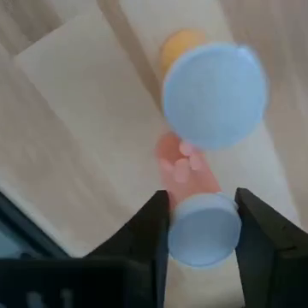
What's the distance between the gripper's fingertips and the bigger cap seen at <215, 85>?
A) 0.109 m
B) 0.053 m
B) 0.053 m
